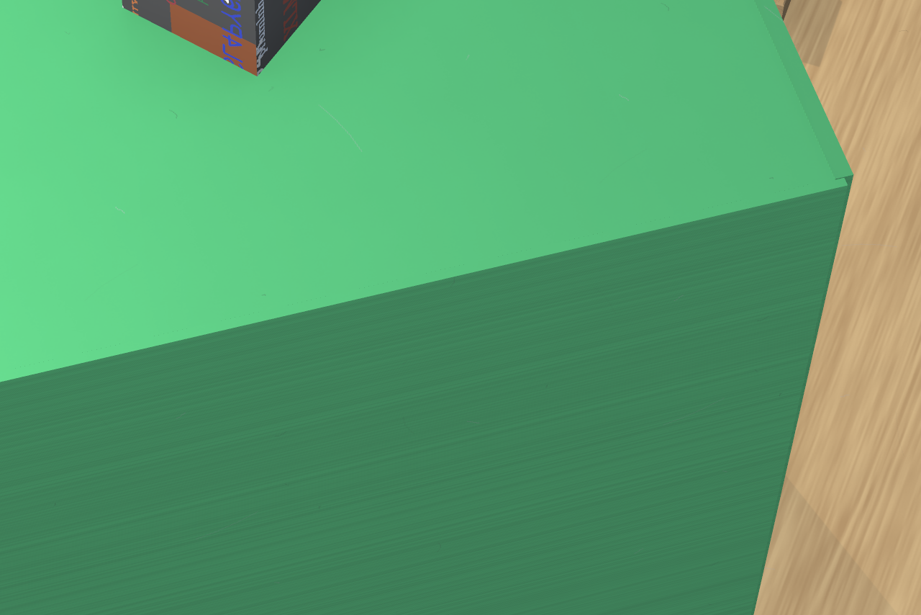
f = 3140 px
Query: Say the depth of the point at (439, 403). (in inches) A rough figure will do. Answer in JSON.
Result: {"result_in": 45}
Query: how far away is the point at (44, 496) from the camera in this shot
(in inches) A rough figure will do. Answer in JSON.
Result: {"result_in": 44}
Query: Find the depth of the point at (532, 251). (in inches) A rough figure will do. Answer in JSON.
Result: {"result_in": 43}
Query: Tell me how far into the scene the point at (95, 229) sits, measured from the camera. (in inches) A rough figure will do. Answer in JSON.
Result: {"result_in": 43}
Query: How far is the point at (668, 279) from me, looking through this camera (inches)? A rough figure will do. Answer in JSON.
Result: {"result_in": 44}
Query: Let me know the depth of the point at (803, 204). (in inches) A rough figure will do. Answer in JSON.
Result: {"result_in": 44}
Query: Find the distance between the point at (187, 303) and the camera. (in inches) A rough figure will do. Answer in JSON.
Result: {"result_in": 42}
